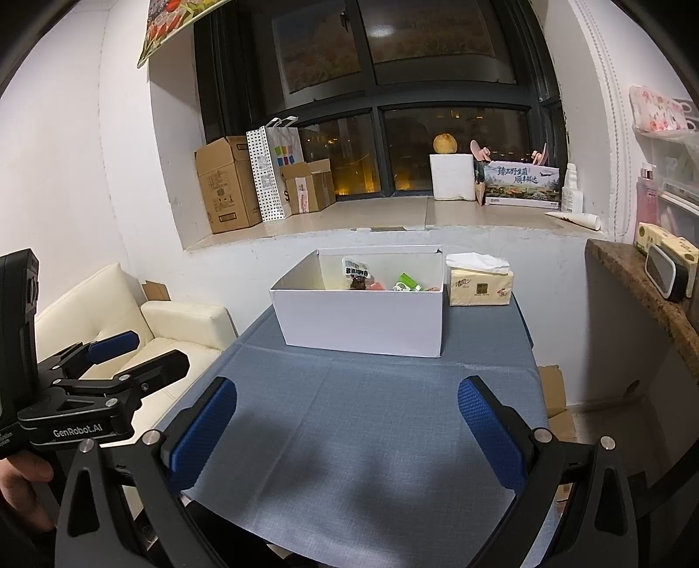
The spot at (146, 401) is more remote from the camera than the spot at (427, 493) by 20.2 inches.
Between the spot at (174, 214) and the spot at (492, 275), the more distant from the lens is the spot at (174, 214).
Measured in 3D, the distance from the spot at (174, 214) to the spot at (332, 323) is 34.4 inches.
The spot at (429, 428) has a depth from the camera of 11.7 inches.
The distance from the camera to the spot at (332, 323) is 17.2 inches.
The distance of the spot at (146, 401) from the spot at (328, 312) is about 33.2 inches.
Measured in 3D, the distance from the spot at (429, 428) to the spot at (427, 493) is 3.5 inches.
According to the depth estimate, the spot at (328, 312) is 16.8 inches from the camera.
